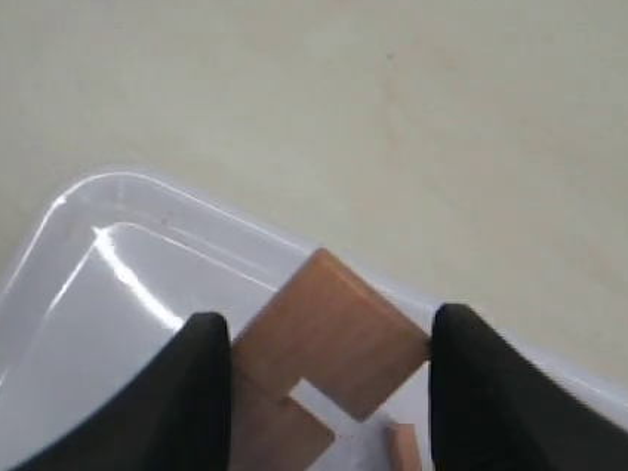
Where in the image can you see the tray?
(83,313)

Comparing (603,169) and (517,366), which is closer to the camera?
(517,366)

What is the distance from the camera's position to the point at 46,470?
0.236 ft

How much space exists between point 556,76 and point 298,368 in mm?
223

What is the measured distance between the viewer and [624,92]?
1.001 ft

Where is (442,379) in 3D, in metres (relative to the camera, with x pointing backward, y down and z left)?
(-0.109, 0.021, -0.019)

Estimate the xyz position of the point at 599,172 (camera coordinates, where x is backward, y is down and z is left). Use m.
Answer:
(-0.294, -0.025, -0.114)

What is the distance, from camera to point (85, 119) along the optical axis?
0.913ft

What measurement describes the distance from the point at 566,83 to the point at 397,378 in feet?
0.713

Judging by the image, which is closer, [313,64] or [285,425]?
[285,425]

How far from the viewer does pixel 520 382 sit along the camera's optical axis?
3.58 inches

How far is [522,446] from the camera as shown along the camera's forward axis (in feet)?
0.250

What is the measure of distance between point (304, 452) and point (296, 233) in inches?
5.80

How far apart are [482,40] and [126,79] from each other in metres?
0.148

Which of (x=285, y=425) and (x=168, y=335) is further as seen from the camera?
(x=168, y=335)

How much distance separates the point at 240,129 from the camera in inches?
11.21

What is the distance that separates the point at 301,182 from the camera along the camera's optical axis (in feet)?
0.923

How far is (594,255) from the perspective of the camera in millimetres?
284
